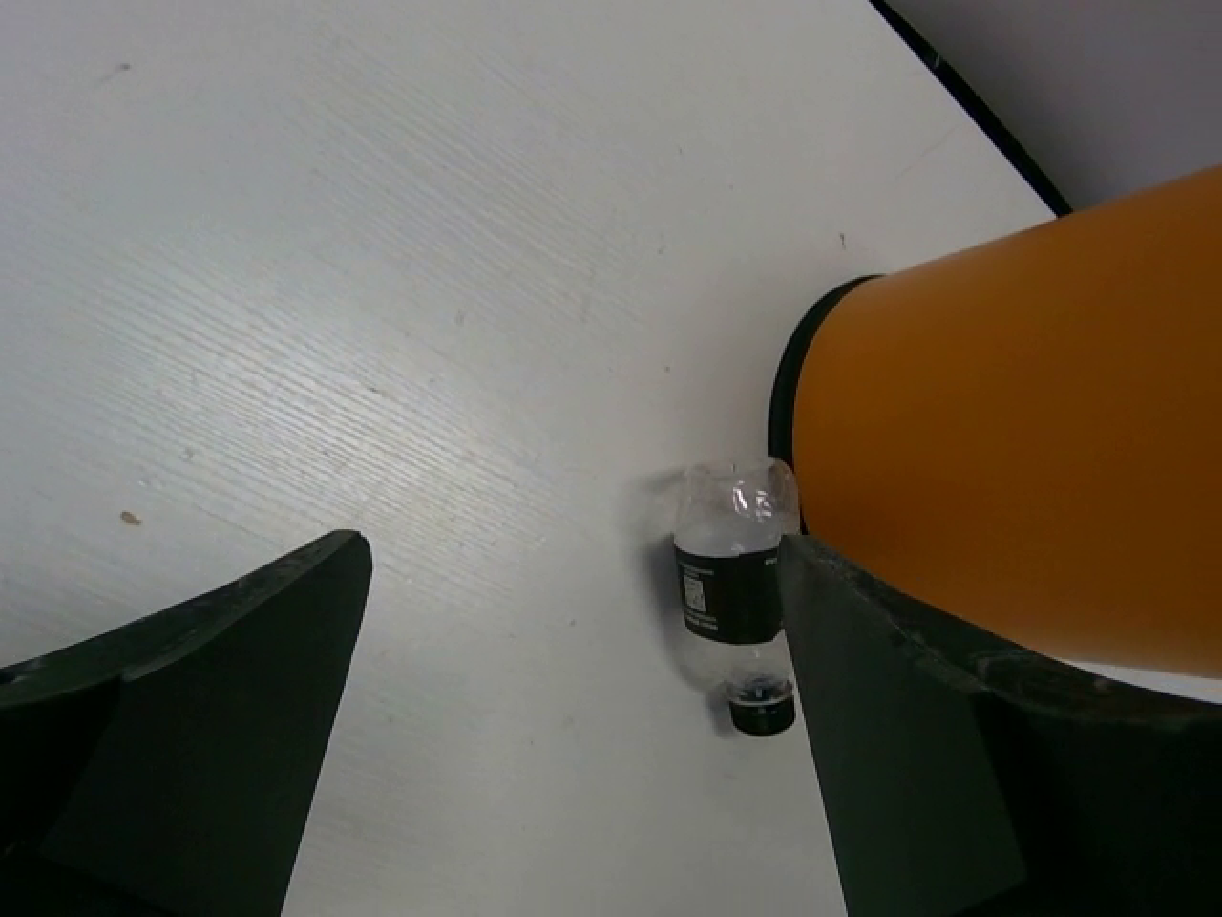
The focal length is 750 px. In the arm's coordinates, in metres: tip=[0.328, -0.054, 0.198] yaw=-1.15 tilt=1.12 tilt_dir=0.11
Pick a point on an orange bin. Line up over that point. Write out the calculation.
Orange bin: pixel (999, 411)
Going straight down, the gripper lands at: (345, 563)
Gap right in the picture: about 0.226 m
Gap up in the picture: about 0.062 m
Picture right, in the arm's axes = (cos(yaw), sin(yaw)) = (cos(-1.15), sin(-1.15)) = (0.408, -0.913)
Picture up, in the arm's axes = (-sin(yaw), cos(yaw)) = (0.913, 0.408)
Move = gap right * picture right + gap up * picture up = 0.226 * (0.408, -0.913) + 0.062 * (0.913, 0.408) = (0.149, -0.181) m
New position = tip + move = (0.328, -0.054) + (0.149, -0.181) = (0.477, -0.235) m
Distance to move = sqrt(0.149^2 + (-0.181)^2) = 0.234 m
Lined up before moving (within 0.02 m)? 0.234 >= 0.02, so no
